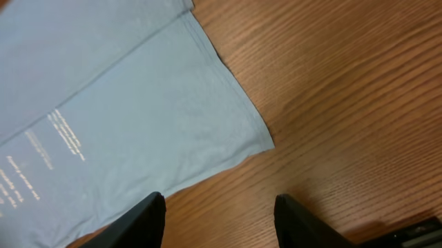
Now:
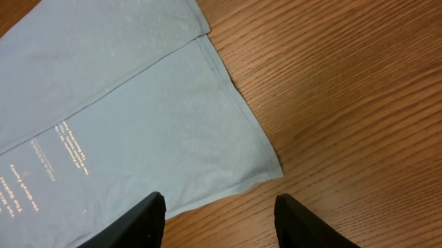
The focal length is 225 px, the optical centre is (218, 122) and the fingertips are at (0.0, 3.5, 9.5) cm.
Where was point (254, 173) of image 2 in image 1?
[246, 146]
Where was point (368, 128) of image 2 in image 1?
[356, 94]
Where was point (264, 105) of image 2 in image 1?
[252, 78]
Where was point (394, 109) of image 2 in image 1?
[381, 72]
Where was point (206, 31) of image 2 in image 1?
[190, 7]
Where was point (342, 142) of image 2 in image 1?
[331, 110]
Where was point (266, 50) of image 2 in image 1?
[251, 22]
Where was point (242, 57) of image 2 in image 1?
[228, 31]
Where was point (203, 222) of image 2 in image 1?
[200, 199]
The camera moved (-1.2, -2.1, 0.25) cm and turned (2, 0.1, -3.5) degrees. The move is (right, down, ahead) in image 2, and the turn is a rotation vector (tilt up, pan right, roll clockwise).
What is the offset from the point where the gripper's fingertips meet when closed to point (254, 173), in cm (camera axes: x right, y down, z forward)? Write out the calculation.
Match in image 1: (246, 146)
Lens distortion: small
Corrected for the turn = (246, 146) rotated by (-2, -0.1, 3.5) degrees = (244, 156)
Disparity in y = 156 − 173 = -17 px
Pixels from centre = 156 − 122 = 34 px
Depth = (focal length × move down − pixels from centre × move ahead) / disparity = (225 × (-2.1) − 34 × 0.25) / (-17) = (-472.5 − 8.5) / (-17) = -481 / (-17) = 28.3 cm
Right of the camera = (x − centre x) × depth / focal length = (254 − 218) × 28.3 / 225 = 4.5 cm
Down from the camera = (y − centre y) × depth / focal length = (173 − 122) × 28.3 / 225 = 6.4 cm
From the fingertips = (right, down, depth) − fingertips = (4.5, 6.4, 28.3) − (0.0, 3.5, 9.5) = (4.5, 2.9, 18.8) cm
Would the fingertips close on that exact spot? no
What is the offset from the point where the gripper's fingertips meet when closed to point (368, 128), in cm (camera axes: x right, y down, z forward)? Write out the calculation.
Match in image 1: (356, 94)
Lens distortion: small
Corrected for the turn = (356, 94) rotated by (-2, -0.1, 3.5) degrees = (356, 110)
Disparity in y = 110 − 128 = -18 px
Pixels from centre = 110 − 122 = -12 px
Depth = (focal length × move down − pixels from centre × move ahead) / disparity = (225 × (-2.1) − (-12) × 0.25) / (-18) = (-472.5 − (-3)) / (-18) = -469.5 / (-18) = 26.1 cm
Right of the camera ≈ 17.6 cm
Down from the camera ≈ 0.6 cm
From the fingertips = (right, down, depth) − fingertips = (17.6, 0.6, 26.1) − (0.0, 3.5, 9.5) = (17.6, -2.9, 16.6) cm
Would the fingertips close on that exact spot? no
